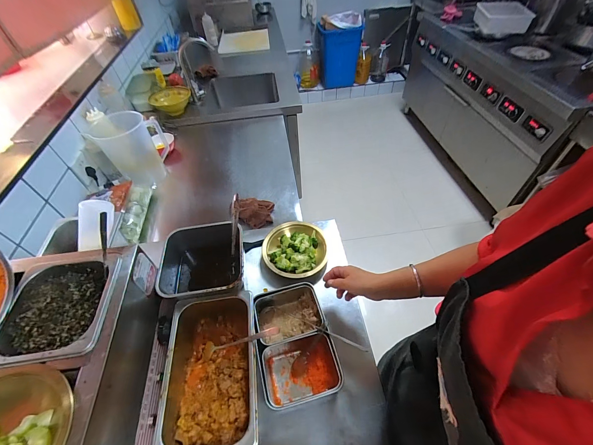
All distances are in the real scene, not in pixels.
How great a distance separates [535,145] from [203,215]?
4.860 feet

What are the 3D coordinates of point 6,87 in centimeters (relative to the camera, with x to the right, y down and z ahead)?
(-125.1, -58.1, 118.4)

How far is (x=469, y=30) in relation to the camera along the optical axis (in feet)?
5.697

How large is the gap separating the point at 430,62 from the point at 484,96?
0.683 metres

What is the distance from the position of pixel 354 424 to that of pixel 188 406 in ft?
0.998

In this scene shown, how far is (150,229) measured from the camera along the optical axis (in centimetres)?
89.0

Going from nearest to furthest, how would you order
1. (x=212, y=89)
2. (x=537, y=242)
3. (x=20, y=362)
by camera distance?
(x=537, y=242) → (x=20, y=362) → (x=212, y=89)

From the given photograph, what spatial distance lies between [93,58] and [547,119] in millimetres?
2326

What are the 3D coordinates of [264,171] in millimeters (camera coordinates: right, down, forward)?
(-120, -193, 1033)

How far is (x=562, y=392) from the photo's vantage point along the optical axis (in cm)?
19.2

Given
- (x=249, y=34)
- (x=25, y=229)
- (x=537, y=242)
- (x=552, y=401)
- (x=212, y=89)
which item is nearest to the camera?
(x=552, y=401)

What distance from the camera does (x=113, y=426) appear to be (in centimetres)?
46.1

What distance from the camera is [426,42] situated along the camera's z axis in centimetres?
201.4

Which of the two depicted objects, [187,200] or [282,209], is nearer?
[282,209]

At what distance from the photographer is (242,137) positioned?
3.840 feet

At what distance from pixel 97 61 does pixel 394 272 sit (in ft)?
6.343

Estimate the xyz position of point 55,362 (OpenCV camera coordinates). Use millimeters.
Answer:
(-337, 196, 384)

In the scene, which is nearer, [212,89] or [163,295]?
[163,295]

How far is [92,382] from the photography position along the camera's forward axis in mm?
369

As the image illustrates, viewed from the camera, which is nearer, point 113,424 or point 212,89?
point 113,424

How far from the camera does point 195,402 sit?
49.8 cm

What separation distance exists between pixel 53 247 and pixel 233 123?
0.838 m

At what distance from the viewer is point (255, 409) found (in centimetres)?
44.6
